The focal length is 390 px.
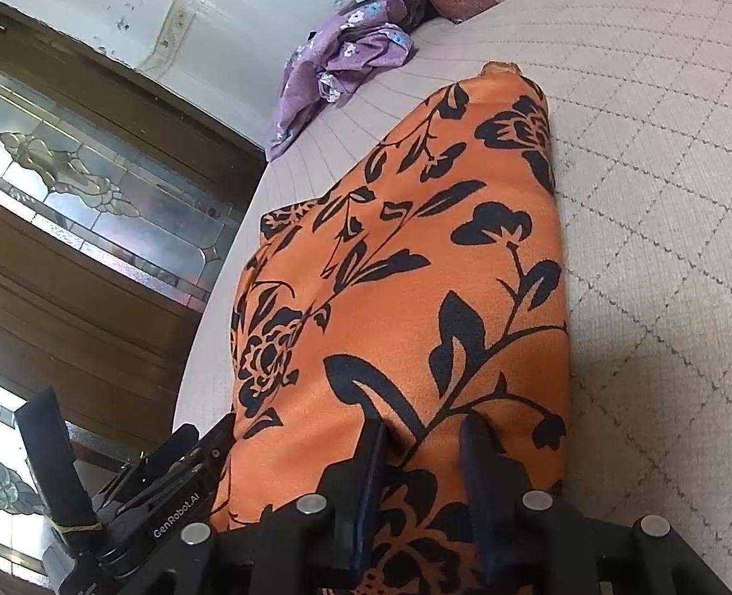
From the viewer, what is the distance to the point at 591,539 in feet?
0.18

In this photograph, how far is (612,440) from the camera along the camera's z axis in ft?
0.36

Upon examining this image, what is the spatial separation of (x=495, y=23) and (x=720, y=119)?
0.35 m

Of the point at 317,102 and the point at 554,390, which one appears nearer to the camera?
the point at 554,390

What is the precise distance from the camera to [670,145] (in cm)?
14.0

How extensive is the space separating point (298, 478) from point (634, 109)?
25.5 centimetres

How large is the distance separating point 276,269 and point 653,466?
0.23m

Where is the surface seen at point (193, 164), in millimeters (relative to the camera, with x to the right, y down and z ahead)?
(-556, -425, 1109)

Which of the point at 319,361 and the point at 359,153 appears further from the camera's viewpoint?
the point at 359,153

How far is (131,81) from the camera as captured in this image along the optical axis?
96.5cm

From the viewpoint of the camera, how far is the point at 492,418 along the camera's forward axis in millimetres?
109

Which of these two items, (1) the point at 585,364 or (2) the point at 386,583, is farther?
(1) the point at 585,364

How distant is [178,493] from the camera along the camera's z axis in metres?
0.17

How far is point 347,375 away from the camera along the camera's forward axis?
5.52 inches

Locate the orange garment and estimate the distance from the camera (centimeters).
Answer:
(413, 292), 14.1 centimeters

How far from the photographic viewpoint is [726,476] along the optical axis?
2.79 inches

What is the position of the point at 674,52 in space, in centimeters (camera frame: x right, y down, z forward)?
(19.1, -16.9, 15.7)
